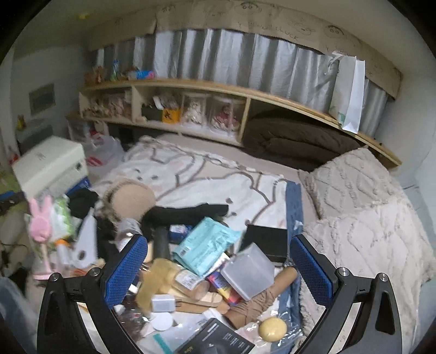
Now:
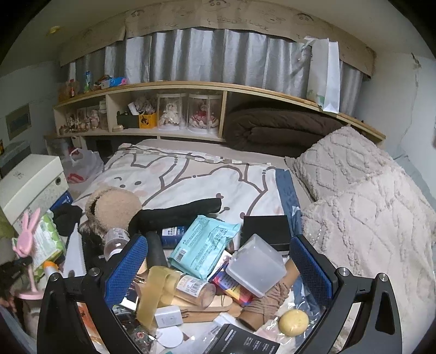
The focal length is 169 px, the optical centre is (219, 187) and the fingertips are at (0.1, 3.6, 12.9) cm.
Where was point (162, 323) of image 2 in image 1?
[157, 308]
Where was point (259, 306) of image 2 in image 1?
[244, 308]
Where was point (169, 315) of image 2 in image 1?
[165, 302]
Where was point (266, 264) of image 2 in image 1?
[257, 272]
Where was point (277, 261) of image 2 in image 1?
[268, 271]
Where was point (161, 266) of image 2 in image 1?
[165, 259]
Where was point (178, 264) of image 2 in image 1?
[181, 258]
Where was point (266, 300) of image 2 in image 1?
[251, 304]
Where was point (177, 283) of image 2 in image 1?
[176, 276]
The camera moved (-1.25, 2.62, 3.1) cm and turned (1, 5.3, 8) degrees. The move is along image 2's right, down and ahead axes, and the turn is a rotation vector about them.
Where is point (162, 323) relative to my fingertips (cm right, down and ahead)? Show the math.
Same point in image 1: (157, 308)
Lens distortion: too large to triangulate
Depth: about 20.0 cm
Right of the camera: about -9.5 cm
Down from the camera: about 22.8 cm
Offset = (right, down, depth) - fingertips = (-9.5, 22.8, 20.0) - (0.1, 3.6, 12.9) = (-9.6, 19.2, 7.1) cm
Would closing now pinch that exact spot? no
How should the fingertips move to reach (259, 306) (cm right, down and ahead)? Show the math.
Same point in image 1: (244, 308)
Lens distortion: too large to triangulate
Depth: about 23.5 cm
Right of the camera: about 6.9 cm
Down from the camera: about 20.9 cm
Offset = (right, down, depth) - fingertips = (6.9, 20.9, 23.5) - (0.1, 3.6, 12.9) = (6.8, 17.3, 10.6) cm
Would closing now pinch that exact spot? no
